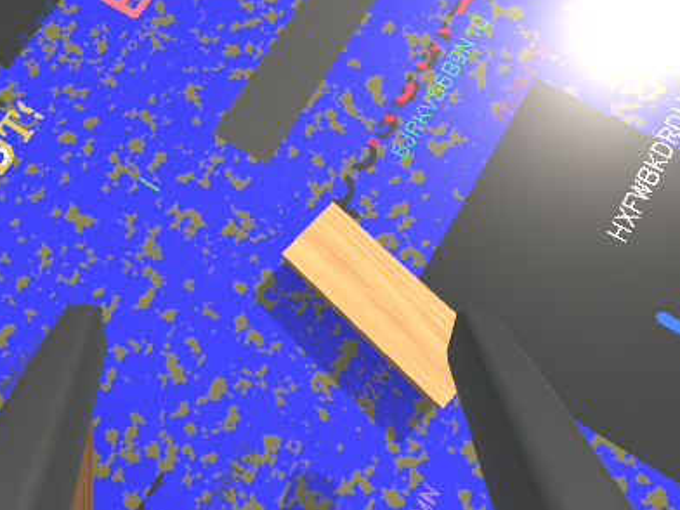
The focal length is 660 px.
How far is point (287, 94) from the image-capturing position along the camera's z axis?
23.2 cm

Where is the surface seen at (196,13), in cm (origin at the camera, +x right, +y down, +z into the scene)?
(-5.4, -9.1, 23.7)

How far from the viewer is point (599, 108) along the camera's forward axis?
23.5cm

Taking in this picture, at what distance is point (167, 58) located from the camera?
23.3 centimetres

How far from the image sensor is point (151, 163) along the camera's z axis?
0.743 ft

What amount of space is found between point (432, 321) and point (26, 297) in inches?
5.27

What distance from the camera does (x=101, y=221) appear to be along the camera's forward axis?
0.22 meters

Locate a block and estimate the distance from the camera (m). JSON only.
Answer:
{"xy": [379, 300], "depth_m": 0.204}

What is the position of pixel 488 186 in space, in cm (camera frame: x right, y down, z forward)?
(4.8, -2.4, 22.9)

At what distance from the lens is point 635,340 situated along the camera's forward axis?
0.22 meters

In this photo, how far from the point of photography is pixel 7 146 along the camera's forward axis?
0.23 meters

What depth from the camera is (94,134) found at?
228mm
